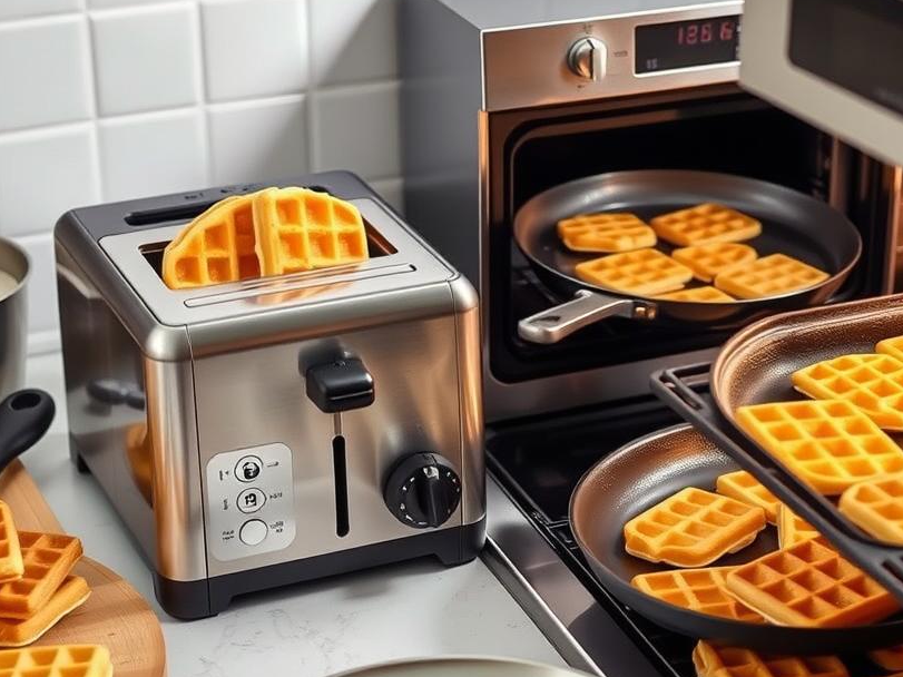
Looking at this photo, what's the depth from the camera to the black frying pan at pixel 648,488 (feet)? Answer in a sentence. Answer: It's about 5.5 ft away.
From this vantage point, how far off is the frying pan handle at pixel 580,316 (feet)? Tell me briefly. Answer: About 5.4 ft.
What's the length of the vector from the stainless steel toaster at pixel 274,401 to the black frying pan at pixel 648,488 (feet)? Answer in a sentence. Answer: My estimate is 0.9 ft.
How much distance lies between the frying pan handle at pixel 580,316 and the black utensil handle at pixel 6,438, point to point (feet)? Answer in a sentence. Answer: I get 1.3 ft.
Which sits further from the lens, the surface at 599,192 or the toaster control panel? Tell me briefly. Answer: The surface at 599,192.
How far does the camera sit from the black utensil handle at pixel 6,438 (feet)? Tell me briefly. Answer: Estimated at 5.6 ft.
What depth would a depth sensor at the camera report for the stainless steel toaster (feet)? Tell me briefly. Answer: Maybe 5.0 ft.
